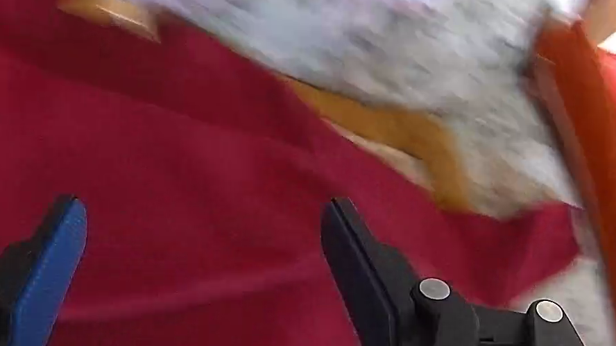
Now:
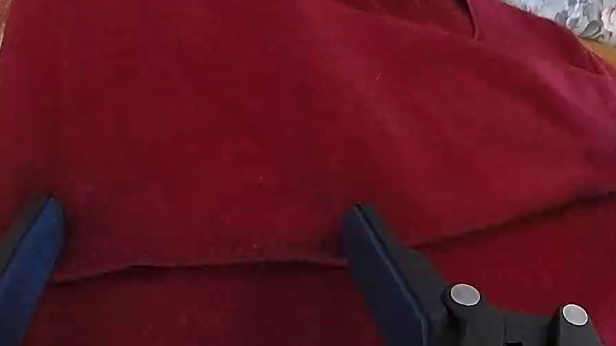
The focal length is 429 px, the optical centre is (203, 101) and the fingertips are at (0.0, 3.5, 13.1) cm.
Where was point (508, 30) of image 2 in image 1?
[214, 74]
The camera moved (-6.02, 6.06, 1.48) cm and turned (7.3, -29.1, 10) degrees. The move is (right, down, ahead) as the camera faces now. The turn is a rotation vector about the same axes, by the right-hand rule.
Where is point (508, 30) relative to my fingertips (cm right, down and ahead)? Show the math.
In image 1: (214, 74)
Lens distortion: too large to triangulate
Depth ≈ 23.8 cm
Right of the camera ≈ 21.0 cm
Down from the camera ≈ -4.9 cm
From the fingertips = (right, down, depth) - fingertips = (21.0, -4.9, 23.8) - (0.0, 3.5, 13.1) = (21.0, -8.4, 10.7) cm
Is that point where the fingertips would close? no
